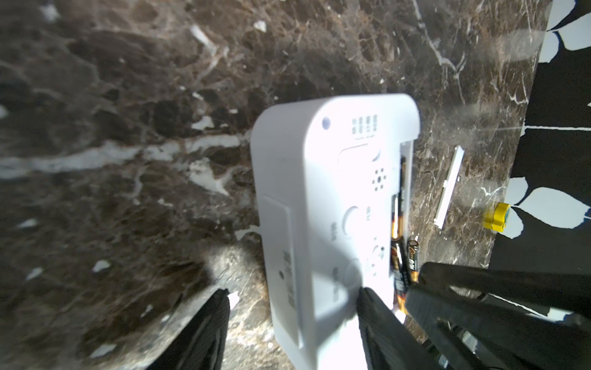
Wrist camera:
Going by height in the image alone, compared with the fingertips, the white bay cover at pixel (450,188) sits higher.
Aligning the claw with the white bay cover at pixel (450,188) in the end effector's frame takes 20.3 cm to the right and 4.0 cm down.
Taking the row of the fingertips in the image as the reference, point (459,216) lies above it.
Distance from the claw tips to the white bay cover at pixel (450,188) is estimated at 26.5 cm.
